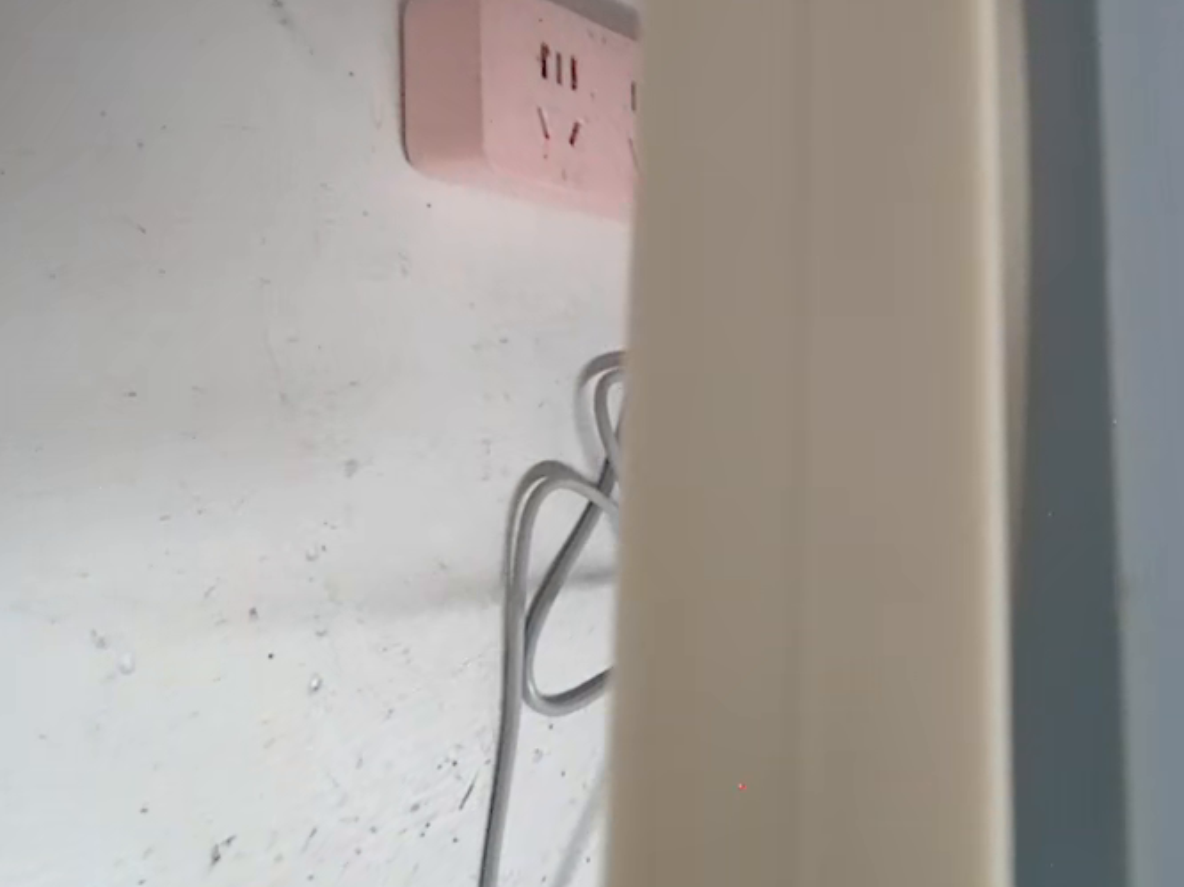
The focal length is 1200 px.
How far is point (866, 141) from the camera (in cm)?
6.0
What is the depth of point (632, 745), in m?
0.06
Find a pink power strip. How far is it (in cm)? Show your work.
Position in the image: (518, 73)
Opposite edges: (500, 190), (542, 0)
Apparent span = sqrt((542 - 500)^2 + (190 - 0)^2) = 195 px
Physical span ≈ 4.7 cm
Distance from the camera = focal length * physical span / apparent span = 1200 * 4.7 / 195 = 28.9 cm
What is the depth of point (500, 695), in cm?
34.4
